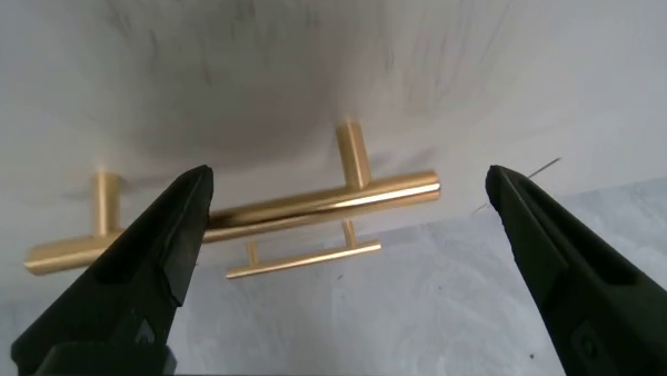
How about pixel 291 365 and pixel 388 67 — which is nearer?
pixel 388 67

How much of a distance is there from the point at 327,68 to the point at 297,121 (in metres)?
0.028

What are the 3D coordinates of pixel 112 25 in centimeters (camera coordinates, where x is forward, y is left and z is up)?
(8.6, 5.4, 4.0)

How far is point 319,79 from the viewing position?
12.1 cm

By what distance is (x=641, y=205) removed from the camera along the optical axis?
0.507 m

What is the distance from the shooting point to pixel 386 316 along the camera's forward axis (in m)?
0.486

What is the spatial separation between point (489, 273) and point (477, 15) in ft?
1.490

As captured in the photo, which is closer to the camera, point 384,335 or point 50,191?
point 50,191

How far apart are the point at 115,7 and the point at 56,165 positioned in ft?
0.273

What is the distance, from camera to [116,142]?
5.05 inches

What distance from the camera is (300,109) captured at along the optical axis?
0.133m

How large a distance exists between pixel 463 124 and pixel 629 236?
0.484m

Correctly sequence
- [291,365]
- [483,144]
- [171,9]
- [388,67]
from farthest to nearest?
1. [291,365]
2. [483,144]
3. [388,67]
4. [171,9]

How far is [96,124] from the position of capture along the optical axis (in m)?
0.116

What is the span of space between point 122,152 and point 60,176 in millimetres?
33

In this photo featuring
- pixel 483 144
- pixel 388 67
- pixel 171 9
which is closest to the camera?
pixel 171 9

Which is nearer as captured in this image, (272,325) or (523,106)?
(523,106)

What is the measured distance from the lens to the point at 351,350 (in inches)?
18.75

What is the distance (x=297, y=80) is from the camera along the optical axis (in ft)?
0.391

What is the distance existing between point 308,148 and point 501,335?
0.433 metres

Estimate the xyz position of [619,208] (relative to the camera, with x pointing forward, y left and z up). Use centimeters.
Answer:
(50.8, -39.5, -2.8)

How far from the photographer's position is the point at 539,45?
0.404 ft

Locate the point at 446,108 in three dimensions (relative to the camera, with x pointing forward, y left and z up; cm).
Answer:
(15.3, -4.7, 3.3)
